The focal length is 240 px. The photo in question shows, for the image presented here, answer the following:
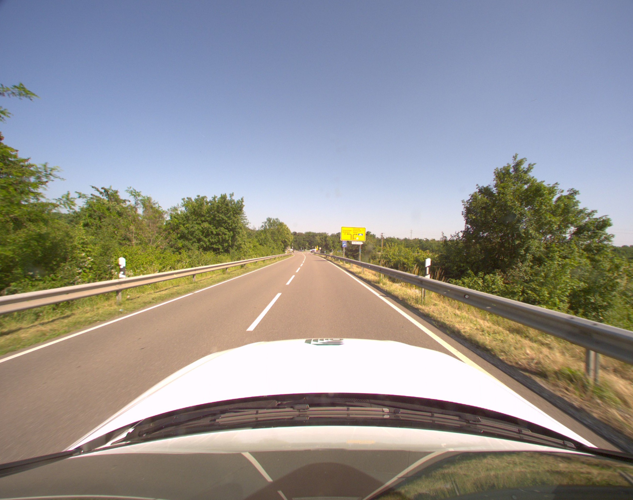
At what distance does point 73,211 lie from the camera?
246 inches

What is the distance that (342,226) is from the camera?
30.3 meters

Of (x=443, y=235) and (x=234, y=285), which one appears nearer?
(x=234, y=285)

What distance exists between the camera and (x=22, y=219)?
18.4ft

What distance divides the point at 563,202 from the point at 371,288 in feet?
28.8

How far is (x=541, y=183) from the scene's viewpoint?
1034 centimetres

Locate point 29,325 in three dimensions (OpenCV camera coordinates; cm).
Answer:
(-603, 157, 490)

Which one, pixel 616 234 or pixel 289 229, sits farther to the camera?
pixel 289 229

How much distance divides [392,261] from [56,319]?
19.0 metres

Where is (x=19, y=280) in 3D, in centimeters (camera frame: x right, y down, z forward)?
(-781, 81, 613)

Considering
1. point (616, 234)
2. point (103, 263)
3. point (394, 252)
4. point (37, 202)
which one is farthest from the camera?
point (394, 252)

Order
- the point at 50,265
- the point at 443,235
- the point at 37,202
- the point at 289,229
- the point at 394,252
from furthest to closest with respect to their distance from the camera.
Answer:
the point at 289,229 > the point at 394,252 > the point at 443,235 > the point at 50,265 > the point at 37,202

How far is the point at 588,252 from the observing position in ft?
25.3

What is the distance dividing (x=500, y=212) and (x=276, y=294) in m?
9.93

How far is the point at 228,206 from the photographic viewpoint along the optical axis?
23147mm

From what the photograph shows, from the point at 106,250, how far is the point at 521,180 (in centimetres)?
1700

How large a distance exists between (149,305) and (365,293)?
6.60 meters

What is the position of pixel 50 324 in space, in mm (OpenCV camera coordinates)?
(-5632, 1559, 4934)

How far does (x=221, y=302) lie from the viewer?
7.12m

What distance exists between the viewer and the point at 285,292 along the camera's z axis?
835 cm

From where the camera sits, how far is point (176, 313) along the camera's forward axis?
584 centimetres

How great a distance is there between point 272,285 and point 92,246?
6511mm

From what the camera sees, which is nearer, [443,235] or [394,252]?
[443,235]
